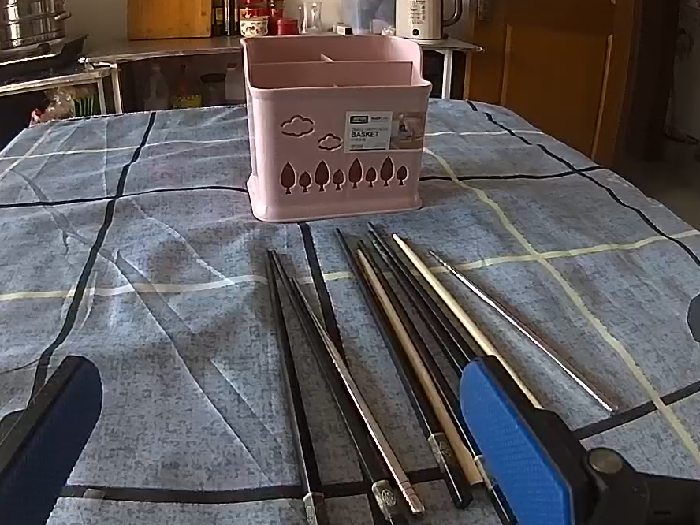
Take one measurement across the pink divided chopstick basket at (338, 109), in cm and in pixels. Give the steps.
Physical size ~ 14.2 cm
Opposite edges: (249, 130), (424, 123)
Apparent size = sqrt((424 - 249)**2 + (130 - 123)**2) = 175 px
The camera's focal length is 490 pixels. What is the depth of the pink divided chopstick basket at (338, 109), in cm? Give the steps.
Distance from the camera = focal length * physical size / apparent size = 490 * 14.2 / 175 = 39.8 cm
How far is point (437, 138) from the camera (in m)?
0.589
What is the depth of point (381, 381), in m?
0.238
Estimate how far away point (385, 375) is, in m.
0.242
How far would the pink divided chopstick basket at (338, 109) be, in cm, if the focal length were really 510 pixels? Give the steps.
Distance from the camera = focal length * physical size / apparent size = 510 * 14.2 / 175 = 41.4 cm
